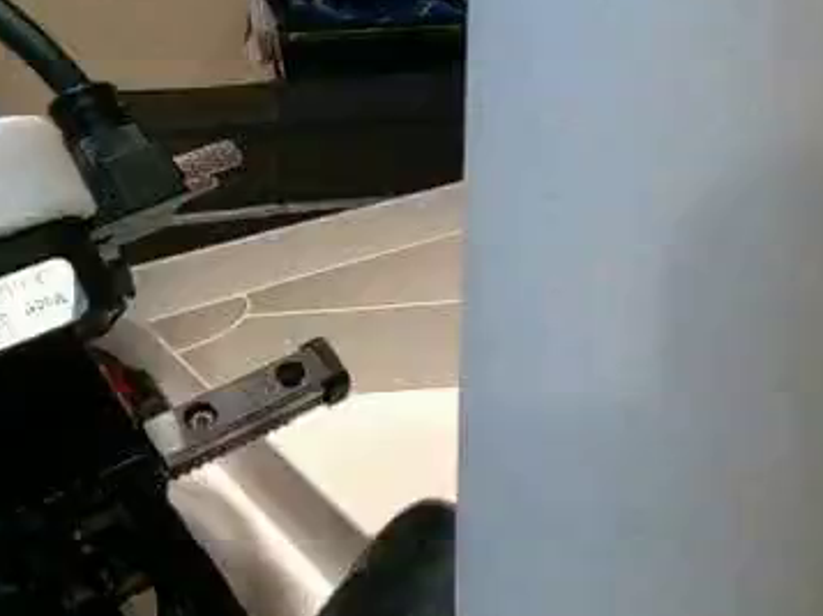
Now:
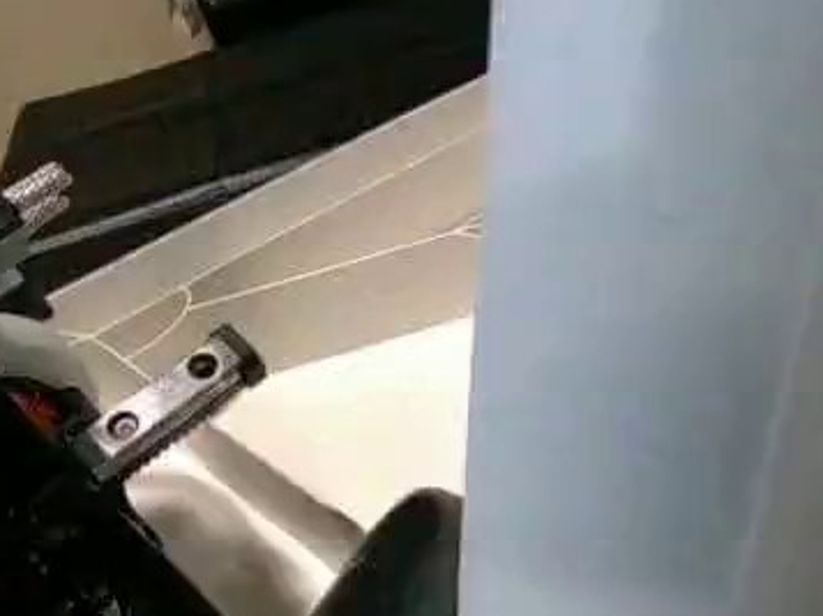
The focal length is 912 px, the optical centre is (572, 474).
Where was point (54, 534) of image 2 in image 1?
[98, 513]
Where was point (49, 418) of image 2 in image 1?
[128, 396]
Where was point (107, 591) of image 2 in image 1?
[137, 583]
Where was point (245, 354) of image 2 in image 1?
[337, 370]
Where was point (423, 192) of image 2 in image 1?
hidden
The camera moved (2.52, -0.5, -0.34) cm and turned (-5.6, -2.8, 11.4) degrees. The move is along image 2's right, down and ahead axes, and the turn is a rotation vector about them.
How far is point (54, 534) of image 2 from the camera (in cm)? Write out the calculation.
Same point in image 1: (98, 513)
Lens distortion: small
Without the rotation = (98, 513) rotated by (5.6, 2.8, -11.4) degrees = (163, 511)
Disparity in x = 163 - 54 = 109 px
Pixels from centre = 163 - 572 = -409 px
Depth = (focal length * move right - pixels from centre * move ahead) / disparity = (912 * 2.52 - (-409) * (-0.34)) / 109 = (2298.24 - 139.06) / 109 = 2159.18 / 109 = 19.8 cm
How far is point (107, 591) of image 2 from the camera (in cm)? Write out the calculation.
Same point in image 1: (137, 583)
Lens distortion: small
Without the rotation = (137, 583) rotated by (5.6, 2.8, -11.4) degrees = (215, 569)
Disparity in x = 215 - 107 = 108 px
Pixels from centre = 215 - 572 = -357 px
Depth = (focal length * move right - pixels from centre * move ahead) / disparity = (912 * 2.52 - (-357) * (-0.34)) / 108 = (2298.24 - 121.38) / 108 = 2176.86 / 108 = 20.2 cm
